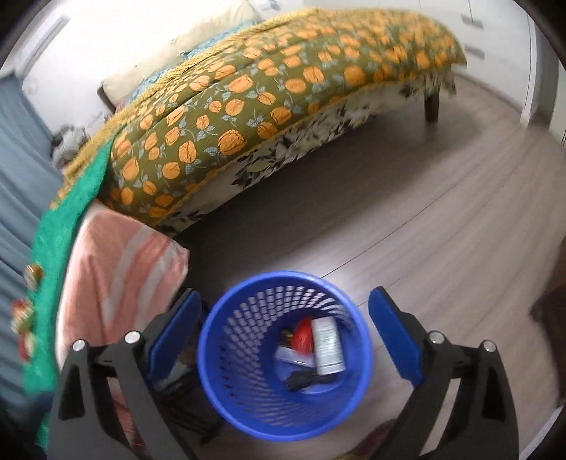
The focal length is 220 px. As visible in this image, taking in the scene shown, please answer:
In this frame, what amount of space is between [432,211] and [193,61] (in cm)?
124.8

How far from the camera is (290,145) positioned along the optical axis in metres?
0.52

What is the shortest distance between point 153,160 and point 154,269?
221 millimetres

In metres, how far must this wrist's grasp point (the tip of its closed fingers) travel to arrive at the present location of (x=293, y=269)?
0.44

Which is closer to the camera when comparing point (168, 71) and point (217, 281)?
point (217, 281)

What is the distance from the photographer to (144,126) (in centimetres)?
36.8

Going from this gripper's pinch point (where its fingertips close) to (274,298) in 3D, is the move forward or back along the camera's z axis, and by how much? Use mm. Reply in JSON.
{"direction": "forward", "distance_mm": 243}

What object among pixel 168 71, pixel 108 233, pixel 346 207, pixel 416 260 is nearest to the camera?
pixel 108 233

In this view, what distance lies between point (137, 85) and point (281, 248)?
2.11m

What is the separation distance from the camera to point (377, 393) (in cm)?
34.9

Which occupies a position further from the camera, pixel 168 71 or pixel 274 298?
pixel 168 71

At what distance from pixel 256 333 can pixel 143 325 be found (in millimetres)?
213

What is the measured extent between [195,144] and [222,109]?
0.08 metres

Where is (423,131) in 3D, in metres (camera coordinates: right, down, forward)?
(0.548, -0.402, 0.648)

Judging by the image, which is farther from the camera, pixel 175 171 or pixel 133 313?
pixel 175 171

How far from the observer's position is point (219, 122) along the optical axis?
35.4 centimetres

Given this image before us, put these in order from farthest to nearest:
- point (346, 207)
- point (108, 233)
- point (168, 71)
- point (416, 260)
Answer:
point (168, 71) > point (346, 207) > point (416, 260) > point (108, 233)

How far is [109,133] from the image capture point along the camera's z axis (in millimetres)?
693

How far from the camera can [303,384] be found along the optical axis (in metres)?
0.38

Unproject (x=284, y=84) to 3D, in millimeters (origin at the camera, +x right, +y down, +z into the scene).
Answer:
(2, -284, 340)

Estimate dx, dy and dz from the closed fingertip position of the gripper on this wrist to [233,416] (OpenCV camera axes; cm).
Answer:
(-7.2, 22.0, 9.1)

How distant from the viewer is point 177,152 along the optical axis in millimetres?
363

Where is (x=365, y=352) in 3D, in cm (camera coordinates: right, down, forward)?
(9.8, 14.0, 21.5)

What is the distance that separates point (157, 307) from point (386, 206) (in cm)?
61.4

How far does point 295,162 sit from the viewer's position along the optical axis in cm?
76.2

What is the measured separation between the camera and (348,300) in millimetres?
257

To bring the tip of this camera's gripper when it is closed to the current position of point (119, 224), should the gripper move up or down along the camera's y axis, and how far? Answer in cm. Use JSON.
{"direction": "up", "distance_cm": 5.4}
